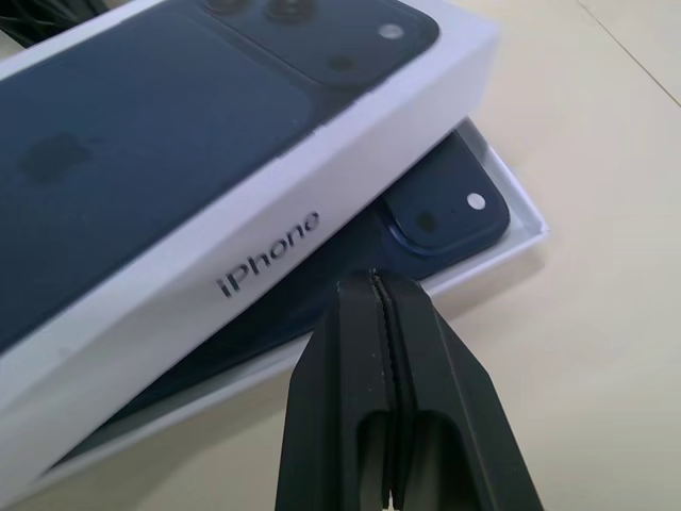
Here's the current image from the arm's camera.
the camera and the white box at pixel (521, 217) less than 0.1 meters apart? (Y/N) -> N
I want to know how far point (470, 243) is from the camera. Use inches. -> The distance between the lens and point (470, 243) is 4.8 inches.
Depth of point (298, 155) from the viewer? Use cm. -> From the viewpoint of this photo, point (298, 155) is 8.8 centimeters away.
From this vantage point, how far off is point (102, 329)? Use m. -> From the lens, point (102, 329) is about 0.073 meters away.
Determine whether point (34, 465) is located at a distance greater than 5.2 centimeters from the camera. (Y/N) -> Y
